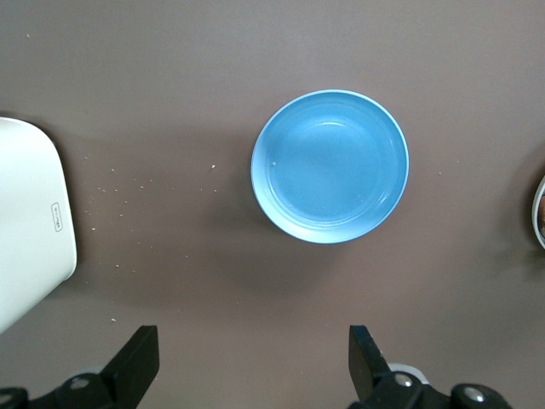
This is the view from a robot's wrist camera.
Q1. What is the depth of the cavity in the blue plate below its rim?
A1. 1.9 cm.

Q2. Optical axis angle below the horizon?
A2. 70°.

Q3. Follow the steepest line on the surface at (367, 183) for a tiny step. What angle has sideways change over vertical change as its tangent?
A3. 83°.

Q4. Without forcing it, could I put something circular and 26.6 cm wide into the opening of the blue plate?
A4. No.

